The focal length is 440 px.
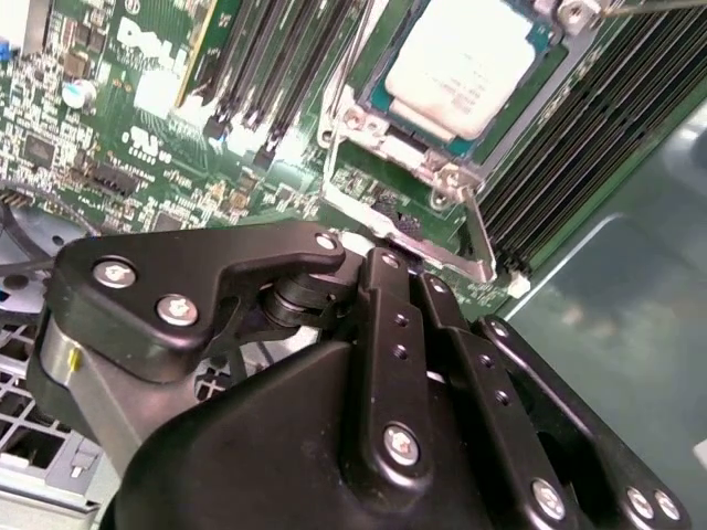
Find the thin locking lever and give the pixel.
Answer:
(478, 228)

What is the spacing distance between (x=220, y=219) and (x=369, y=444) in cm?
15.9

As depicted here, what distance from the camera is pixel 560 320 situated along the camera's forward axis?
18.9 cm

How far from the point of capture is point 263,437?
2.43 inches

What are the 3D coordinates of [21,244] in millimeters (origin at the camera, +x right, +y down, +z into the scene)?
(-152, -8, 200)

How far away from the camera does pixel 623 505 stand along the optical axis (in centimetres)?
7.5

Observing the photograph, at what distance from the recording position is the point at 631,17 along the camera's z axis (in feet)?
0.502

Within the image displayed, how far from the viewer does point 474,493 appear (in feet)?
0.229

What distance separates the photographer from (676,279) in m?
0.149

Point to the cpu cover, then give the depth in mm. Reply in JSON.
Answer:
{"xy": [369, 141], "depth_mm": 174}

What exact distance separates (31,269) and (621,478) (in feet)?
0.739

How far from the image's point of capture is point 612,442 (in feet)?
0.300

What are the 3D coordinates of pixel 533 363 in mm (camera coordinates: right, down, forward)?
(45, 25, 109)

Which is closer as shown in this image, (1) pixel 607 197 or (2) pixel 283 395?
(2) pixel 283 395

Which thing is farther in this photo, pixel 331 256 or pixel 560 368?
pixel 560 368

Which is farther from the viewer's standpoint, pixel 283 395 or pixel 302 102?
pixel 302 102

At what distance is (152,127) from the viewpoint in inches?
6.94

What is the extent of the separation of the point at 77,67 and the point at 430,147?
5.36 inches
